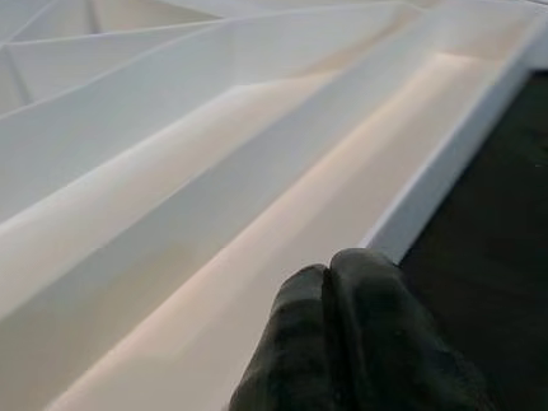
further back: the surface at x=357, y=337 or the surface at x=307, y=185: The surface at x=307, y=185.
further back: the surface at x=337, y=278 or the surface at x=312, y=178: The surface at x=312, y=178.
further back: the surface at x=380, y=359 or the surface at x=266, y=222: The surface at x=266, y=222.
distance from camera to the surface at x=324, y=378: 6.1 cm.
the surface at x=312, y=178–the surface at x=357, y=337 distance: 11.1 cm.
